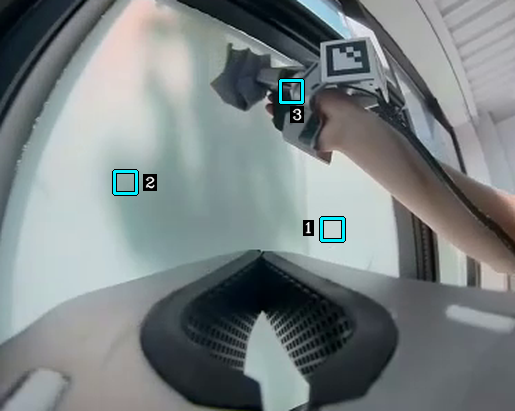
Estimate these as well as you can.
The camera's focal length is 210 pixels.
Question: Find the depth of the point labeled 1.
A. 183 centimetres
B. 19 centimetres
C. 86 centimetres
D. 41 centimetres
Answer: D.

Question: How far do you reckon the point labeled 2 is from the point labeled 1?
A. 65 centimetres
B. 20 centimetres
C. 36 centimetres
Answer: C.

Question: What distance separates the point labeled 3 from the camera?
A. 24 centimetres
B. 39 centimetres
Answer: A.

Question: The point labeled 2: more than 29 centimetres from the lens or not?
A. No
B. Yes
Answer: A.

